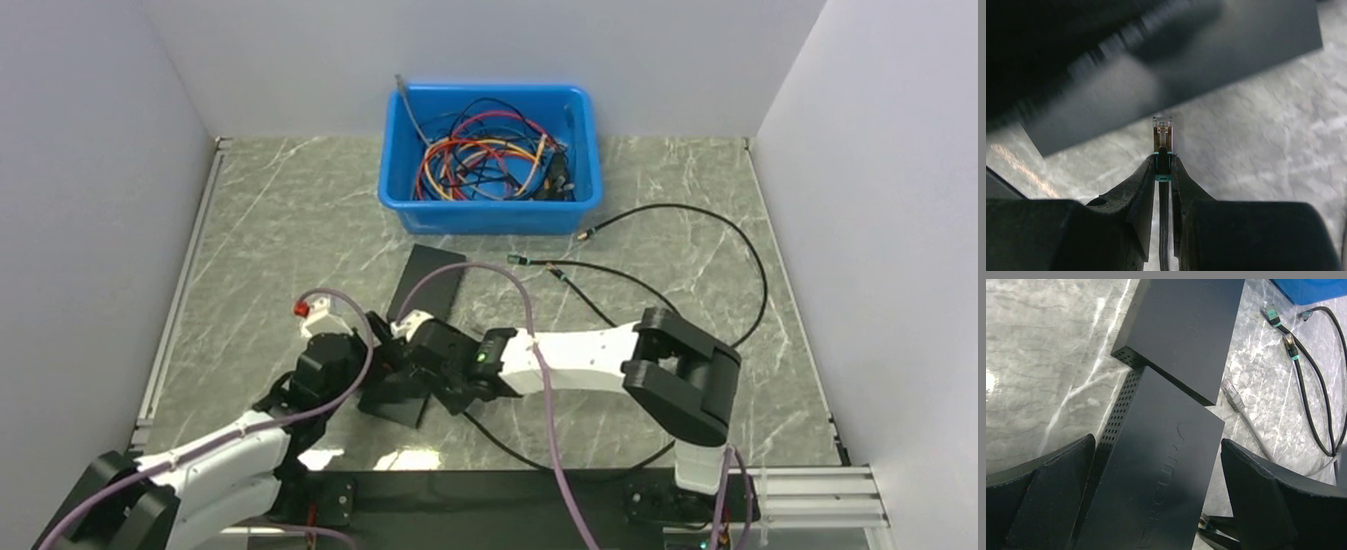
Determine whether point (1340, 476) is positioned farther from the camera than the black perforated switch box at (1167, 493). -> yes
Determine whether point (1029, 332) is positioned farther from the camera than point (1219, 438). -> no
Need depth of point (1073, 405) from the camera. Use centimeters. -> 14.7 centimeters, roughly.
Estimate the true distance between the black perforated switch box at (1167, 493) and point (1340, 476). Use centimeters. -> 56.2 centimeters or so.
